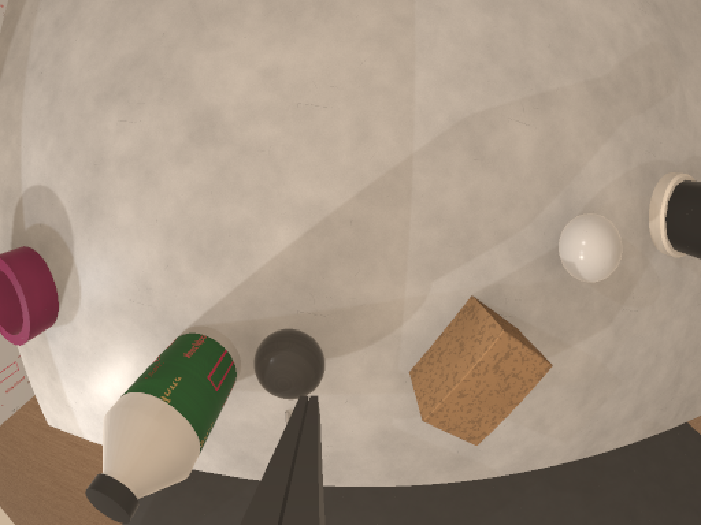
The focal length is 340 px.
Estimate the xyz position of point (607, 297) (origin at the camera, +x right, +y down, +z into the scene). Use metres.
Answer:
(0.257, 0.035, 0.278)

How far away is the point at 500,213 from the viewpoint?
0.259 meters

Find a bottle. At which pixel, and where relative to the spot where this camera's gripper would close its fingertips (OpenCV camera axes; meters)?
(163,421), offset (-0.097, 0.044, 0.052)

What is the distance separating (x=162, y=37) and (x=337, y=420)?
38.6cm

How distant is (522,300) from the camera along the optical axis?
0.911 feet

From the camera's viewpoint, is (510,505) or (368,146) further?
(510,505)

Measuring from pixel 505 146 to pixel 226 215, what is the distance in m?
0.229

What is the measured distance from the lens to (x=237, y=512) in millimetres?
563

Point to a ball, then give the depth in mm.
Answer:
[289,364], 234 mm

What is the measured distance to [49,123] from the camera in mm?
233

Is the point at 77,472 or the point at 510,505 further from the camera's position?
the point at 77,472

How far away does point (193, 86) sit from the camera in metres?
0.233

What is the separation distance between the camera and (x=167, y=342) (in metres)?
0.290

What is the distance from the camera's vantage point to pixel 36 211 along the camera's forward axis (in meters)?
0.256

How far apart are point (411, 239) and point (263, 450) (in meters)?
0.266

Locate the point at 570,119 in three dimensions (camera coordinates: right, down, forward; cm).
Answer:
(18.9, -12.3, 23.7)

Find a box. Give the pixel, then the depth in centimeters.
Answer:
[475, 373], 21.7 centimeters

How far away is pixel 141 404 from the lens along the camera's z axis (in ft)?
0.564

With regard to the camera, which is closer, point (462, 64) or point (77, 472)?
point (462, 64)

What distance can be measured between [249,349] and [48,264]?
248mm
